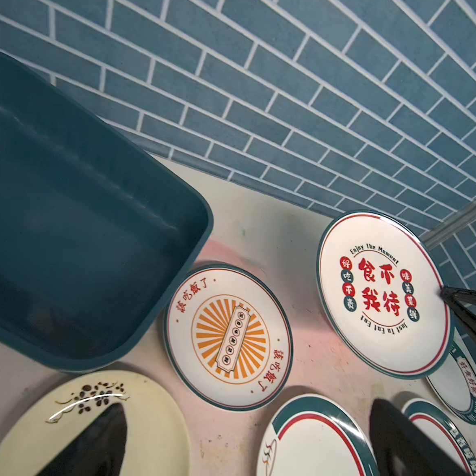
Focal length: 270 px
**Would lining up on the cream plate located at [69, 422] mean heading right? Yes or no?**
No.

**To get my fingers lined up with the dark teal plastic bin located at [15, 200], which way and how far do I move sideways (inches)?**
Left: 10.3 in.

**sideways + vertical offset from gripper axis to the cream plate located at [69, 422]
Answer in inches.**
Left: 6.0 in and down: 5.5 in.

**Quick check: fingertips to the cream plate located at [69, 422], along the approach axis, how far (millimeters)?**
92 mm.

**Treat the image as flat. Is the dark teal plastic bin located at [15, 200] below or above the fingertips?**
Above.

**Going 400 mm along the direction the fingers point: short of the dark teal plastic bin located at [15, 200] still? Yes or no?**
No.

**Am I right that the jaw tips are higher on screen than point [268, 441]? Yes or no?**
Yes.

